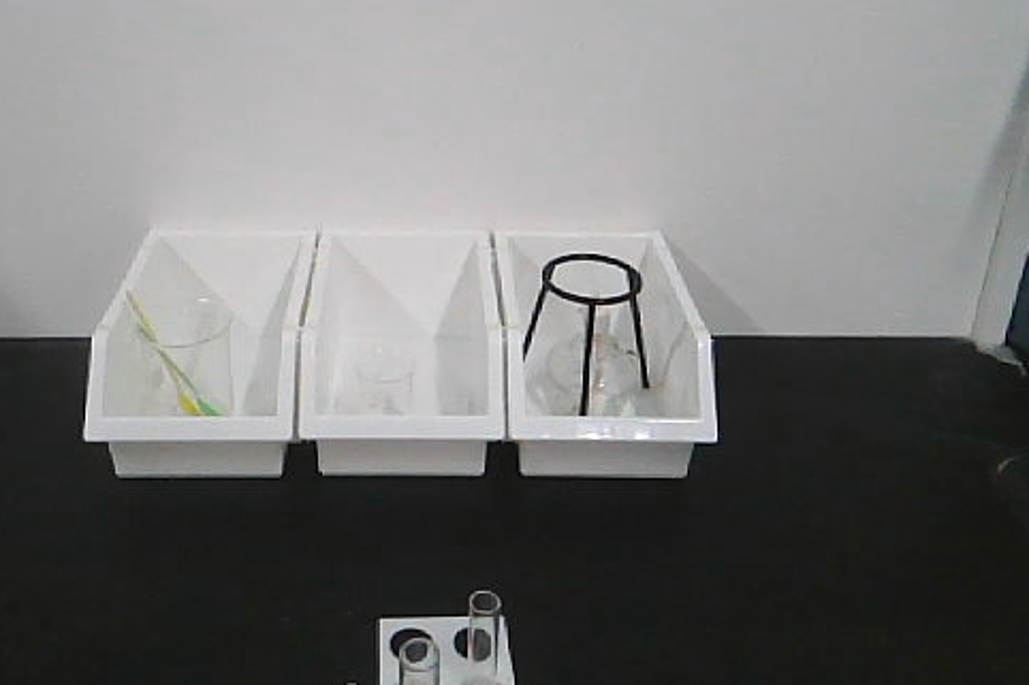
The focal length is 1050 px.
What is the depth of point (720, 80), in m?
0.91
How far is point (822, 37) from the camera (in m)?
0.90
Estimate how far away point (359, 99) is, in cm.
91.8
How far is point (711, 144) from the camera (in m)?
0.93
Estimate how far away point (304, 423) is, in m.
0.79
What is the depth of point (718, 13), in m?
0.89
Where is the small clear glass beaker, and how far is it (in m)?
(387, 374), 0.933 m
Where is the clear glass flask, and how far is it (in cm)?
(613, 353), 88.1 cm
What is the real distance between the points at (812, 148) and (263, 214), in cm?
49.9
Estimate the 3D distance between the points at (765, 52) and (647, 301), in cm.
23.9
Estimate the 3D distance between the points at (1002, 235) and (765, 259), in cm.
20.9
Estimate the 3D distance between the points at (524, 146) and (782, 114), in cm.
22.9
